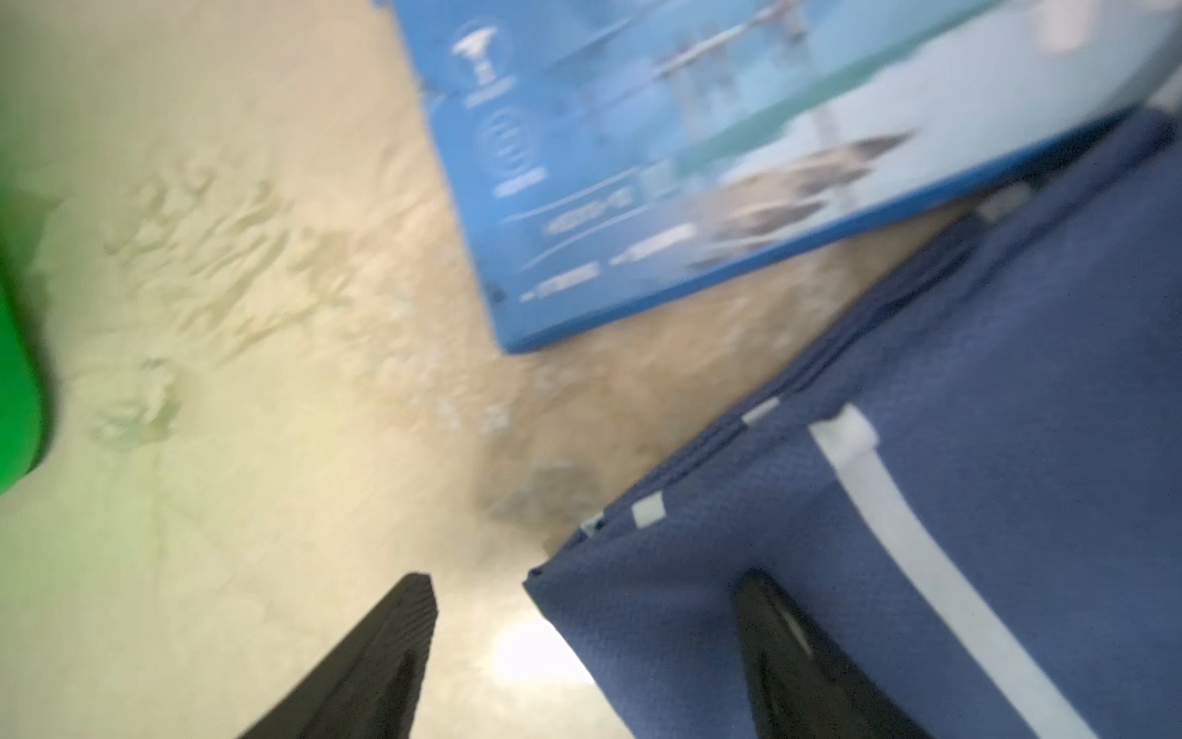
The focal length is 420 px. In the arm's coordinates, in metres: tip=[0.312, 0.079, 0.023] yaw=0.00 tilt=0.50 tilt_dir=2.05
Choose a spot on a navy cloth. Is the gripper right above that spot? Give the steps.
Navy cloth: pixel (959, 448)
Spot straight below the gripper: (590, 593)
Error right in the picture: about 0.076 m
Error up in the picture: about 0.035 m
Picture right, in the arm's axes = (cos(yaw), sin(yaw)) = (cos(0.00), sin(0.00)) = (1.000, 0.000)
Picture up, in the arm's axes = (-sin(yaw), cos(yaw)) = (0.000, 1.000)
Move = error right * picture right + error up * picture up = 0.076 * (1.000, 0.000) + 0.035 * (0.000, 1.000) = (0.076, 0.035) m
Goal = tip + move = (0.312, 0.079) + (0.076, 0.035) = (0.388, 0.114) m
Distance to move = sqrt(0.076^2 + 0.035^2) = 0.084 m
Lined up (within 0.02 m)? 0.084 >= 0.02, so no
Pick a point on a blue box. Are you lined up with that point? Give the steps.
Blue box: pixel (640, 160)
Spot straight below the gripper: (590, 593)
Error right in the picture: about 0.012 m
Error up in the picture: about 0.089 m
Picture right, in the arm's axes = (cos(yaw), sin(yaw)) = (cos(0.00), sin(0.00)) = (1.000, 0.000)
Picture up, in the arm's axes = (-sin(yaw), cos(yaw)) = (0.000, 1.000)
Move = error right * picture right + error up * picture up = 0.012 * (1.000, 0.000) + 0.089 * (0.000, 1.000) = (0.012, 0.089) m
Goal = tip + move = (0.312, 0.079) + (0.012, 0.089) = (0.324, 0.168) m
Distance to move = sqrt(0.012^2 + 0.089^2) = 0.090 m
Lined up (within 0.02 m)? 0.090 >= 0.02, so no
